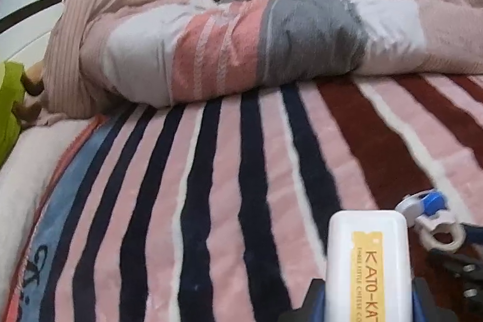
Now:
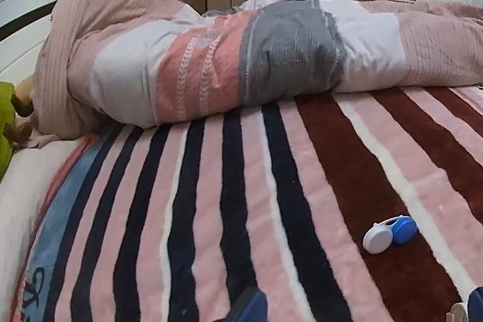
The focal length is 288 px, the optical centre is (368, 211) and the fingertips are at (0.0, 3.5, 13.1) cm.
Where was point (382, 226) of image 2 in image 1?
[413, 199]
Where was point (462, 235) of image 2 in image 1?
out of view
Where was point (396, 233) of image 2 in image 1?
[427, 206]
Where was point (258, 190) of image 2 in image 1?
[279, 163]
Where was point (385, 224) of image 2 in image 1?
[416, 197]
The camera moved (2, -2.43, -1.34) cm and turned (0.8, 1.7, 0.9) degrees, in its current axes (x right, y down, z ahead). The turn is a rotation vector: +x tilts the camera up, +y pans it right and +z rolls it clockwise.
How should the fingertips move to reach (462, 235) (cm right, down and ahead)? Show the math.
In image 1: out of view, so can't triangulate
Estimated depth ≈ 32.1 cm
Right of the camera ≈ 10.9 cm
Down from the camera ≈ 2.7 cm
From the fingertips = (right, down, depth) - fingertips = (10.9, 2.7, 32.1) - (0.0, 3.5, 13.1) = (10.9, -0.8, 19.0) cm
Would the fingertips close on that exact spot? no
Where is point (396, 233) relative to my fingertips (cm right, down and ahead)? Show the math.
In image 1: (427, 206)
Lens distortion: small
With the camera's turn undone = (427, 206) rotated by (-0.8, -1.7, -0.9) degrees = (418, 209)
Disparity in y = 209 - 233 = -24 px
Pixels from centre = 209 - 211 = -2 px
Depth = (focal length · move down - pixels from centre · move ahead) / disparity = (288 · (-2.43) - (-2) · (-1.34)) / (-24) = (-699.84 - 2.68) / (-24) = -702.52 / (-24) = 29.3 cm
Right of the camera = (x - centre x) · depth / focal length = (396 - 368) · 29.3 / 288 = 2.8 cm
Down from the camera = (y - centre y) · depth / focal length = (233 - 211) · 29.3 / 288 = 2.2 cm
From the fingertips = (right, down, depth) - fingertips = (2.8, 2.2, 29.3) - (0.0, 3.5, 13.1) = (2.8, -1.3, 16.2) cm
Would the fingertips close on that exact spot? no
